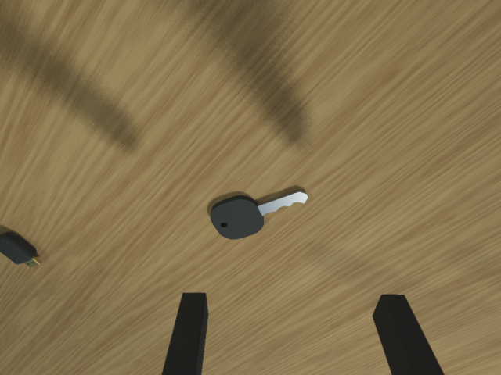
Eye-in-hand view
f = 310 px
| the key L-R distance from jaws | 1.8 cm to the left |
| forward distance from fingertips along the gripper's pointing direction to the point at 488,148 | 6.3 cm |
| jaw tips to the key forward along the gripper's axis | 5.6 cm |
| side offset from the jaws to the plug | 14.7 cm to the left |
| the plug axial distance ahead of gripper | 4.8 cm |
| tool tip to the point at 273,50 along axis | 6.1 cm |
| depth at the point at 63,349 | 25.5 cm |
